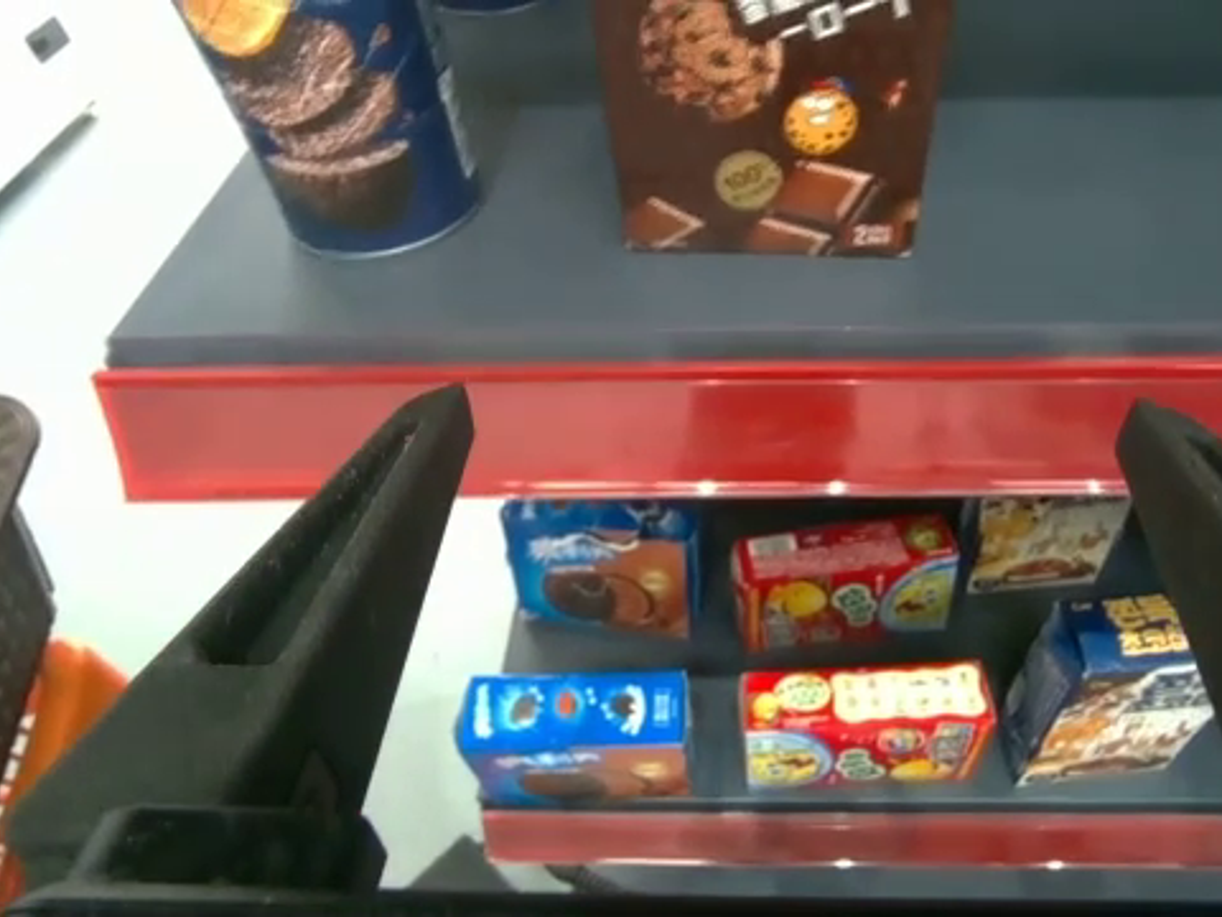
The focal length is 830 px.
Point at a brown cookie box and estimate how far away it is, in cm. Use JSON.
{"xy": [767, 115], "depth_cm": 21.1}
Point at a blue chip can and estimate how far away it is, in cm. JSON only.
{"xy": [342, 115], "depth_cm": 22.1}
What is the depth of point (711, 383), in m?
0.223
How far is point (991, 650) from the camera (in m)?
0.572
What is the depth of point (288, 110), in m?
0.218
